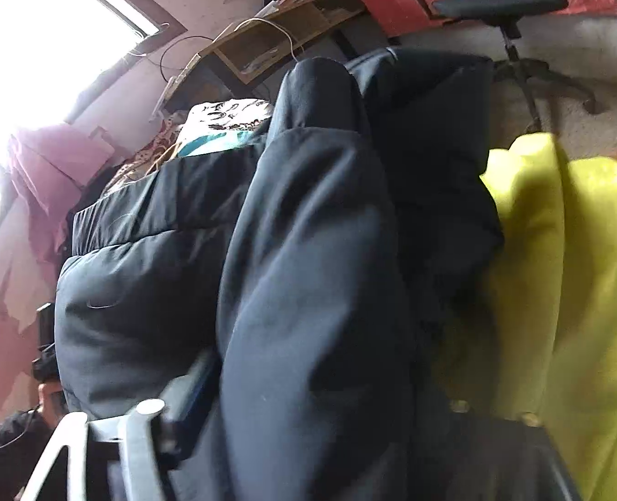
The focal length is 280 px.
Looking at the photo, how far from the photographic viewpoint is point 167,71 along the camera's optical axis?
2.561 feet

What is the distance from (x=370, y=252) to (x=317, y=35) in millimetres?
1027

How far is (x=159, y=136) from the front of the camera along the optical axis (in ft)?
2.219

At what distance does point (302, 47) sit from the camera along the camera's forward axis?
2.411 feet

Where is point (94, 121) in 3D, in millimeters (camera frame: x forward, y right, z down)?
(656, -697, -453)

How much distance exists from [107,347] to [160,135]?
2.486 ft

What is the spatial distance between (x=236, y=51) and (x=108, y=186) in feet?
1.592

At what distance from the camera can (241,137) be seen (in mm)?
367

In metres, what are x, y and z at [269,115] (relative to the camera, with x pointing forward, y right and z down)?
(0.478, -0.071, -0.254)

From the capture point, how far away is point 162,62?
759 millimetres

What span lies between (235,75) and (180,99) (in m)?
0.217

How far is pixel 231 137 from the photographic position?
0.370m

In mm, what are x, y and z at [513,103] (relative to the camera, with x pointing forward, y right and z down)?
(792, 826, -622)

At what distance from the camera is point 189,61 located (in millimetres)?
822

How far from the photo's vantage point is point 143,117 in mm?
761

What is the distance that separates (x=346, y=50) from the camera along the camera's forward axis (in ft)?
4.313

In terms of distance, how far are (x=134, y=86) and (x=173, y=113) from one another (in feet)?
0.801
